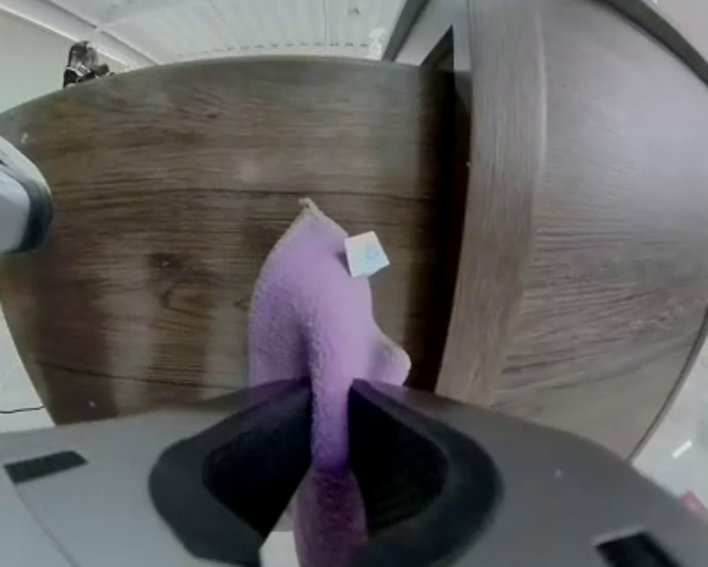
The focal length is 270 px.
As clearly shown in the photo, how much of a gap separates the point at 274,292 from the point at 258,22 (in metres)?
4.40

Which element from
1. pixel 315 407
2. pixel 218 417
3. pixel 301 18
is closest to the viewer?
pixel 218 417

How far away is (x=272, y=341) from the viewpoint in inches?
4.42

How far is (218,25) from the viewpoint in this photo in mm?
2393

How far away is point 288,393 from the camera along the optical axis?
0.10 meters

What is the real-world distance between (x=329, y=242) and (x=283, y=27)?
14.688 ft

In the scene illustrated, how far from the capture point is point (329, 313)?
4.23 inches

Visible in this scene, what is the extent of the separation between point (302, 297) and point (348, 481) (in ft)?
0.28

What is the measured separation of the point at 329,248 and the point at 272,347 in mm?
50

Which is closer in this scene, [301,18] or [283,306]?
[283,306]

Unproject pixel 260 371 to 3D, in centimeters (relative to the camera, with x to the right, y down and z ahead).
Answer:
(-4.2, 4.1, 11.5)

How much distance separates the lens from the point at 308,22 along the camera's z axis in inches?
101.37

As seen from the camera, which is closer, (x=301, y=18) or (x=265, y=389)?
(x=265, y=389)

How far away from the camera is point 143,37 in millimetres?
2181

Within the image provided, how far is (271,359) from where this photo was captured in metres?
0.11

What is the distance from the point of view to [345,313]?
4.30 inches

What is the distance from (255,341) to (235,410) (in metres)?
0.04

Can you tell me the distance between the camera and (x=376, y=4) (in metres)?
2.23

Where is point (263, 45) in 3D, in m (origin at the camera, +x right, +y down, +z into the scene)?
(-1.379, -3.739, 3.083)

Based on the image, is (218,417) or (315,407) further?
(315,407)

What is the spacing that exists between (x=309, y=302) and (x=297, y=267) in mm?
16

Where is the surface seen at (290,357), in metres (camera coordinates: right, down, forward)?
(-0.027, 0.032, 0.112)

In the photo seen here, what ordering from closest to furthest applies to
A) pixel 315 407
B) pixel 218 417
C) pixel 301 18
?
pixel 218 417 → pixel 315 407 → pixel 301 18
